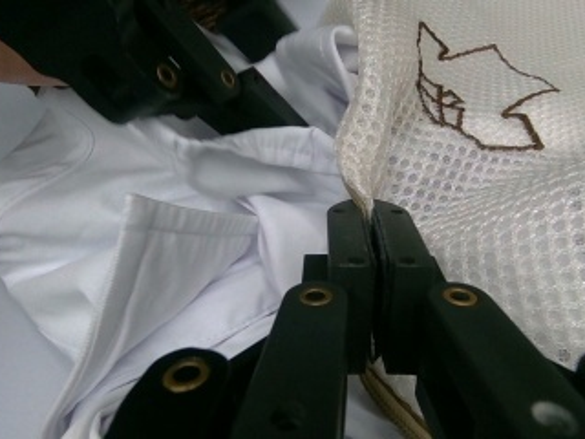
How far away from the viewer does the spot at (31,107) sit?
Roughly 263 millimeters.
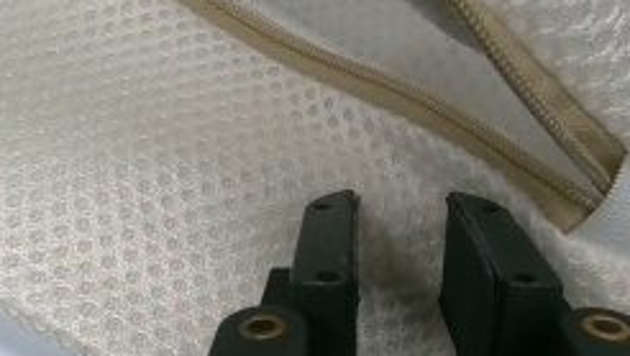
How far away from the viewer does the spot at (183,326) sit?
Roughly 102 millimeters.
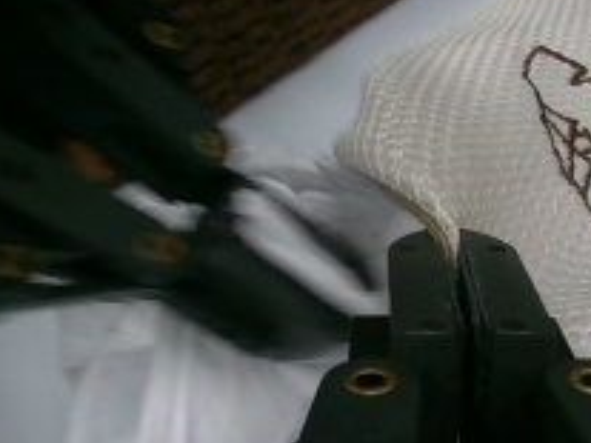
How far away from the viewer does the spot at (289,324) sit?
Roughly 120 millimeters.
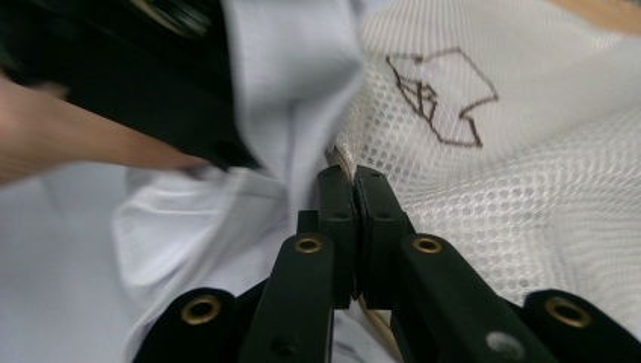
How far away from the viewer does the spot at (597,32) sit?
Roughly 290 millimeters.
